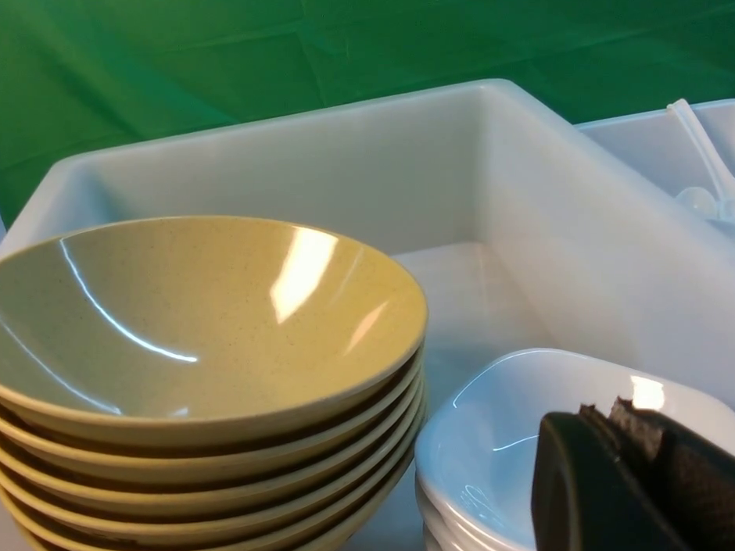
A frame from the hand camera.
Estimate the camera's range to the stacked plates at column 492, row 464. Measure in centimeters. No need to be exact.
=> Depth: 30 cm.
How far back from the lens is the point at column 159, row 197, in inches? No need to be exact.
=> Estimated at 23 in.
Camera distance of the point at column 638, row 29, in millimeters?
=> Roughly 625 mm from the viewpoint.
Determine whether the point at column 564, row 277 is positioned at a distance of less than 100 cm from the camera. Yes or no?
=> Yes.
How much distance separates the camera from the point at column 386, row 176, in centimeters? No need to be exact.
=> Its depth is about 61 cm.
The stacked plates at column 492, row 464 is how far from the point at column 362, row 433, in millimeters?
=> approx 63 mm
